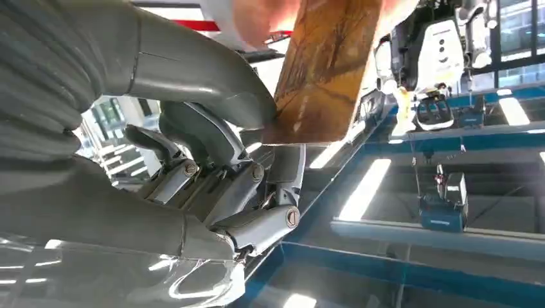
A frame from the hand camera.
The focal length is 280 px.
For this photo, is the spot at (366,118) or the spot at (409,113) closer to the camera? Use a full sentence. Of the two, the spot at (366,118) and the spot at (409,113), the one nearest the camera is the spot at (409,113).
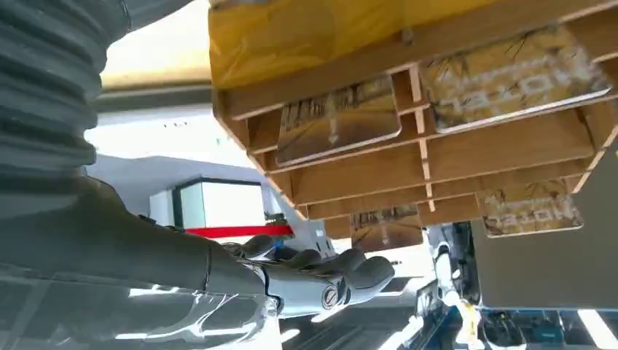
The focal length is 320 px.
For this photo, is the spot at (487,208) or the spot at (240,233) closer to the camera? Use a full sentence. Of the two, the spot at (487,208) and the spot at (240,233), the one nearest the camera is the spot at (487,208).
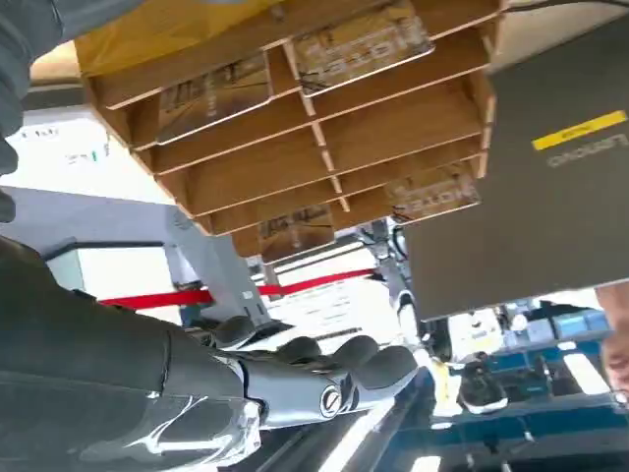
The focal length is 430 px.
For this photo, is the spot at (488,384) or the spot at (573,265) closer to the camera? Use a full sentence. Of the two, the spot at (488,384) and the spot at (573,265), the one nearest the camera is the spot at (573,265).
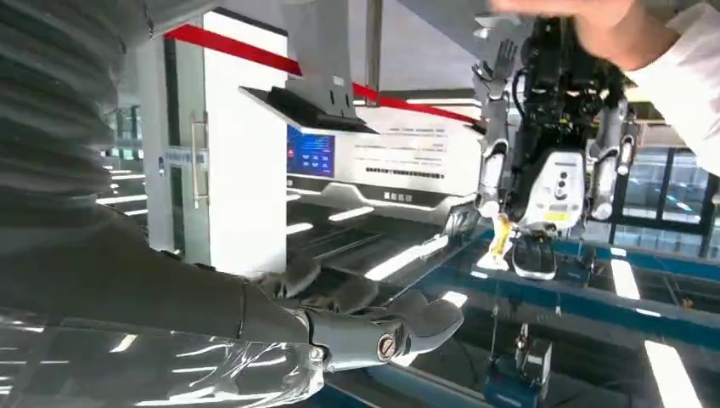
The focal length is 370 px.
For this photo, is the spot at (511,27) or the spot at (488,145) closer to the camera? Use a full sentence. Of the two, the spot at (511,27) and the spot at (488,145), the one nearest the camera is the spot at (488,145).
